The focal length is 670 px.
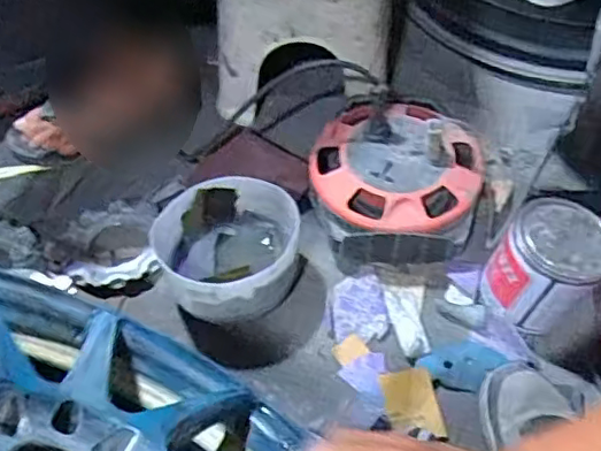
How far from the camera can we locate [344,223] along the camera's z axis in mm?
772

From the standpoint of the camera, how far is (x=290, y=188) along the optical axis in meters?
0.85

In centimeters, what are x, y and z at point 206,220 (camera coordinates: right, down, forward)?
(-11.1, -0.6, 79.0)

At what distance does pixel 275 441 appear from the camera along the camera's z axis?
0.56 meters

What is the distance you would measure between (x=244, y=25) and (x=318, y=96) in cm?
15.2

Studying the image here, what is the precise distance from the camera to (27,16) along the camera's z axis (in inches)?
32.55

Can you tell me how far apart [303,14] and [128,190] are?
12.39 inches

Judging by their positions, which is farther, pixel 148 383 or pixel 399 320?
pixel 399 320

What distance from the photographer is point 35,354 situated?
1.844 feet

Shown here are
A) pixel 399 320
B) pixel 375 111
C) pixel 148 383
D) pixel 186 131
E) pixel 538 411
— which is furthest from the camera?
pixel 186 131

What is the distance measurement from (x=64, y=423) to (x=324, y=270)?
0.41 m

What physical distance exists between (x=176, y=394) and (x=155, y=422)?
11.8cm

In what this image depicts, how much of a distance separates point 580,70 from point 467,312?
420mm

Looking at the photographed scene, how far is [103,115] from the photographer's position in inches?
35.71

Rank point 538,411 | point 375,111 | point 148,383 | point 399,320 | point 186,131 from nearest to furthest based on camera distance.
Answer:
point 148,383, point 538,411, point 399,320, point 375,111, point 186,131

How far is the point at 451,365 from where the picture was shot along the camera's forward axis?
72.4 centimetres

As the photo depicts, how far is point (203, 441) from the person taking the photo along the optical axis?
22.31 inches

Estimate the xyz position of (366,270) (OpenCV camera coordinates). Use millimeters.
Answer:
(77, 54, 794)

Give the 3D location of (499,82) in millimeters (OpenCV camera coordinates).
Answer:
(296, -213, 1004)

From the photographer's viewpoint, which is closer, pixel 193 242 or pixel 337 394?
pixel 337 394

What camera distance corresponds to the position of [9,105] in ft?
2.97

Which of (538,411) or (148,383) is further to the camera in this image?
(538,411)

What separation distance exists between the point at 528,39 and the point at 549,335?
438 mm
